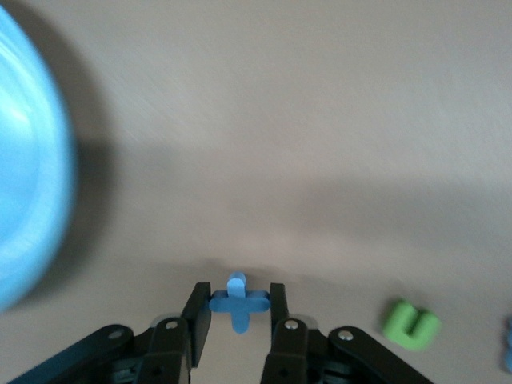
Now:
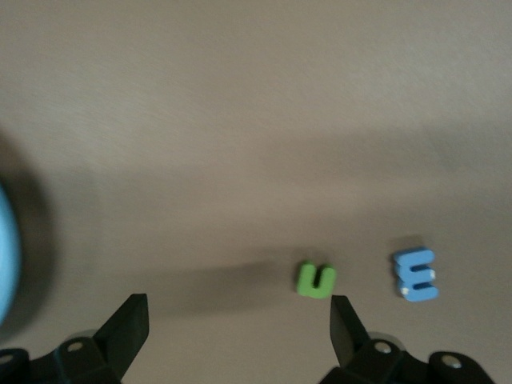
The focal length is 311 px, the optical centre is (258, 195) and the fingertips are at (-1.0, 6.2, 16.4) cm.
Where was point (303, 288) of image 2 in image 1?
[392, 332]
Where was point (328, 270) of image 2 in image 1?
[430, 317]
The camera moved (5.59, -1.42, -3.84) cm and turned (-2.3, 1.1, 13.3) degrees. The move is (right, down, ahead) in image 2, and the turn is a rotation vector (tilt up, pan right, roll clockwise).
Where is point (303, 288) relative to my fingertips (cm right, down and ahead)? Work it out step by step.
In image 1: (392, 332)
Lens distortion: small
With the camera's turn undone = (392, 332) rotated by (2.3, -1.1, -13.3) degrees = (409, 284)
Parallax in x = 409 - 303 = 106 px
Pixels from centre = 409 - 258 = 151 px
Depth = (focal length * move right - pixels from centre * move ahead) / parallax = (311 * 5.59 - 151 * (-3.84)) / 106 = (1738.49 - (-579.84)) / 106 = 2318.33 / 106 = 21.9 cm
Right of the camera = (x - centre x) * depth / focal length = (303 - 258) * 21.9 / 311 = 3.2 cm
Down from the camera = (y - centre y) * depth / focal length = (288 - 195) * 21.9 / 311 = 6.5 cm
Offset = (right, down, depth) - fingertips = (3.2, 6.5, 21.9) - (-1.0, 6.2, 16.4) = (4.2, 0.3, 5.5) cm
Between the fingers? no
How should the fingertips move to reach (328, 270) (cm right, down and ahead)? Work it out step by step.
In image 1: (430, 317)
Lens distortion: small
With the camera's turn undone = (430, 317) rotated by (2.3, -1.1, -13.3) degrees = (442, 261)
Parallax in x = 442 - 328 = 114 px
Pixels from centre = 442 - 258 = 184 px
Depth = (focal length * move right - pixels from centre * move ahead) / parallax = (311 * 5.59 - 184 * (-3.84)) / 114 = (1738.49 - (-706.56)) / 114 = 2445.05 / 114 = 21.4 cm
Right of the camera = (x - centre x) * depth / focal length = (328 - 258) * 21.4 / 311 = 4.8 cm
Down from the camera = (y - centre y) * depth / focal length = (270 - 195) * 21.4 / 311 = 5.2 cm
Offset = (right, down, depth) - fingertips = (4.8, 5.2, 21.4) - (-1.0, 6.2, 16.4) = (5.8, -1.0, 5.0) cm
Between the fingers? no
